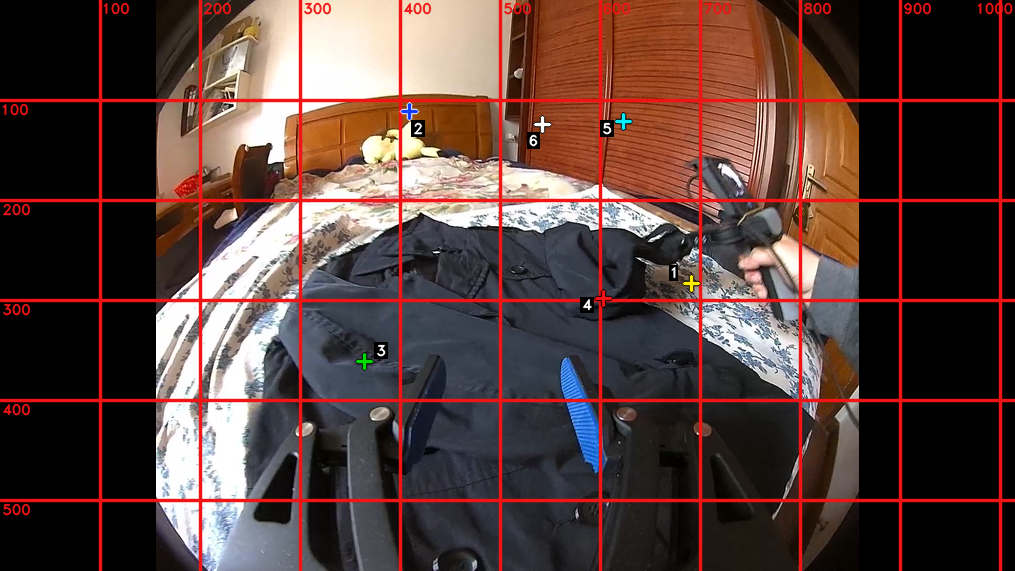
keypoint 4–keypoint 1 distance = 26cm
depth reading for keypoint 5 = 87cm
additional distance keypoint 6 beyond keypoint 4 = 109cm
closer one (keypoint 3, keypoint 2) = keypoint 3
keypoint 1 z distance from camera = 40cm
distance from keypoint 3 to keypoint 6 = 159cm
